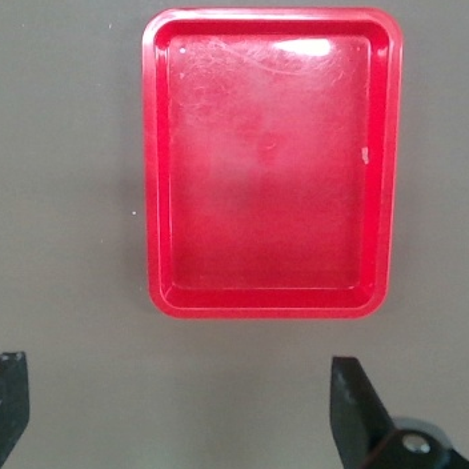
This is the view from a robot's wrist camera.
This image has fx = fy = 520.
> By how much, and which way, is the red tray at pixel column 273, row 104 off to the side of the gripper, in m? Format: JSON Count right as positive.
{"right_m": 0.074}
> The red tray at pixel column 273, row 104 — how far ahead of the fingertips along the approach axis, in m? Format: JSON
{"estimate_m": 0.405}
